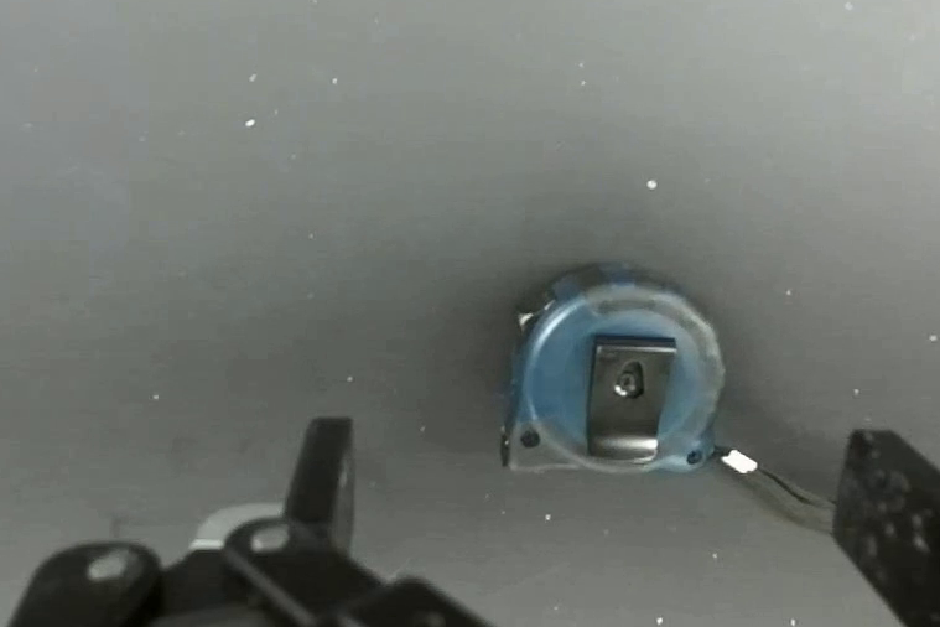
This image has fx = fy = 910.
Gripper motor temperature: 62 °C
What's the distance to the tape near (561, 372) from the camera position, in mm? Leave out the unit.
260
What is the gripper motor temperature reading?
62 °C
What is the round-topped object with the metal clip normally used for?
Measuring lengths
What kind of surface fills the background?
A plain grey surface with pale specks
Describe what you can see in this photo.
A blue tape measure with a metal belt clip and a dark cord lies on a plain grey surface scattered with small pale specks. Black gripper parts reach in from the bottom left and bottom right. A pale curved shape is partly visible behind the gripper parts on the left.
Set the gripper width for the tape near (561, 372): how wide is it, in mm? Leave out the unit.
59
